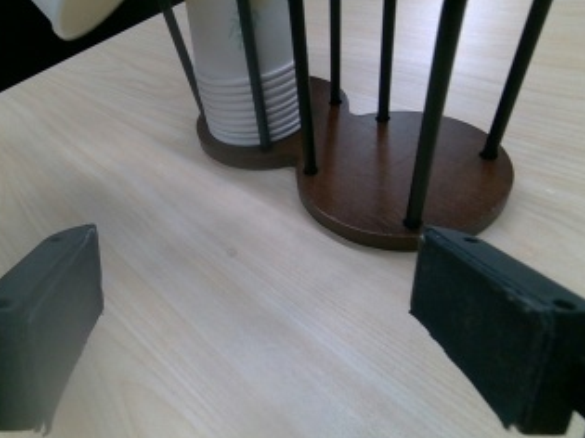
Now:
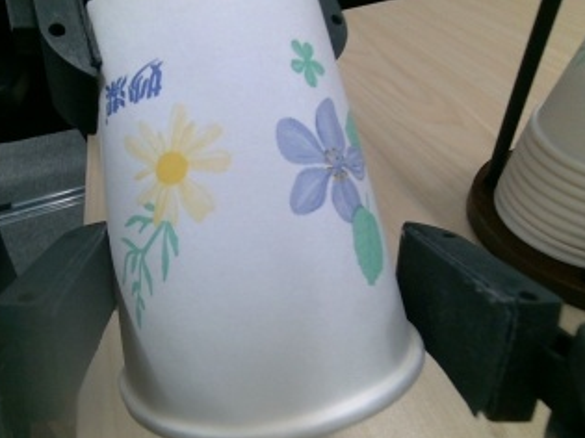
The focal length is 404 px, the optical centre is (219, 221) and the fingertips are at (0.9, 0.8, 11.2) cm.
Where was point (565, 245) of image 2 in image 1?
[244, 134]
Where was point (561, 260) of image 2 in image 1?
[248, 145]
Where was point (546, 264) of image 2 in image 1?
[245, 151]
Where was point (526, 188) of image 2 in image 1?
[211, 110]
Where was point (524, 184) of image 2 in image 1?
[210, 109]
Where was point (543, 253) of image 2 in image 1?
[239, 146]
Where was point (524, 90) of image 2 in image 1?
[182, 50]
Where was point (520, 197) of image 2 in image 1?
[212, 118]
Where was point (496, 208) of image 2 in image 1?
[210, 132]
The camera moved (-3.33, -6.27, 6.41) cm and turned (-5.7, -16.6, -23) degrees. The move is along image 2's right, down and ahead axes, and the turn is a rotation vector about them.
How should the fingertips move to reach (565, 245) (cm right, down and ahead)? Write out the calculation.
Same point in image 1: (244, 134)
Lens distortion: small
Corrected for the turn = (244, 134) rotated by (5.7, 16.6, 23) degrees = (411, 127)
Disparity in x = 411 − 565 = -154 px
Pixels from centre = 411 − 219 = 192 px
Depth = (focal length × move right − pixels from centre × move ahead) ÷ disparity = (404 × (-3.33) − 192 × 6.41) ÷ (-154) = (-1345.32 − 1230.72) ÷ (-154) = -2576.04 ÷ (-154) = 16.7 cm
Right of the camera ≈ 14.5 cm
Down from the camera ≈ 1.0 cm
From the fingertips = (right, down, depth) − fingertips = (14.5, 1.0, 16.7) − (0.9, 0.8, 11.2) = (13.6, 0.2, 5.5) cm
Between the fingers? no
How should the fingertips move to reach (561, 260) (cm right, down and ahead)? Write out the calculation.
Same point in image 1: (248, 145)
Lens distortion: small
Corrected for the turn = (248, 145) rotated by (5.7, 16.6, 23) degrees = (411, 140)
Disparity in x = 411 − 561 = -150 px
Pixels from centre = 411 − 219 = 192 px
Depth = (focal length × move right − pixels from centre × move ahead) ÷ disparity = (404 × (-3.33) − 192 × 6.41) ÷ (-150) = (-1345.32 − 1230.72) ÷ (-150) = -2576.04 ÷ (-150) = 17.2 cm
Right of the camera ≈ 14.8 cm
Down from the camera ≈ 1.7 cm
From the fingertips = (right, down, depth) − fingertips = (14.8, 1.7, 17.2) − (0.9, 0.8, 11.2) = (13.9, 0.9, 6.0) cm
Between the fingers? no
